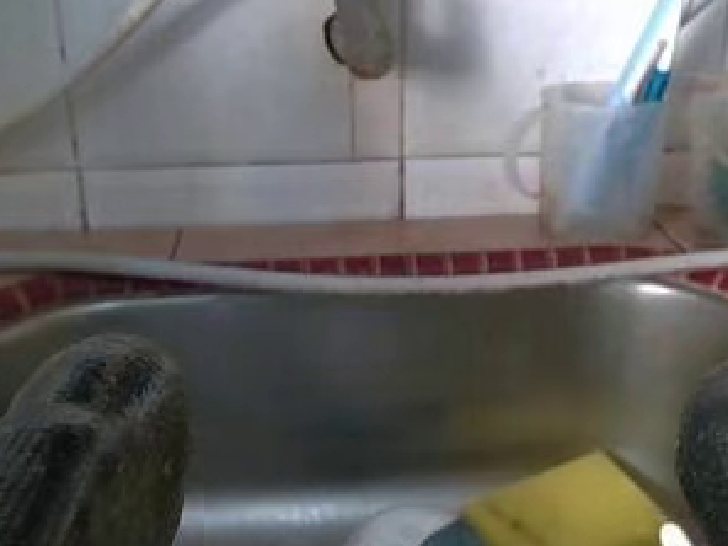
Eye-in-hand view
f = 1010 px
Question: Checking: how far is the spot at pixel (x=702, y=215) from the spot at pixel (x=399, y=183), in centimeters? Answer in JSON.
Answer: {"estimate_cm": 17.4}

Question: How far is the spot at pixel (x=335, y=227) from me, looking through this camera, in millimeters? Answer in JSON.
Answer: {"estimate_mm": 589}

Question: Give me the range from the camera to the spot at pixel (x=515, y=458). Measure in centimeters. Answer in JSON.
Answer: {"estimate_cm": 56.2}

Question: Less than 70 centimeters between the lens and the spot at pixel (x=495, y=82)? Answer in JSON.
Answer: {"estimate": true}

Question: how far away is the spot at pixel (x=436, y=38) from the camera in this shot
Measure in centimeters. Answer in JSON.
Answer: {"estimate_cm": 56.9}

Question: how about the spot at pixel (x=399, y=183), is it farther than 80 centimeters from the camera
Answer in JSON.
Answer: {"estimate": false}

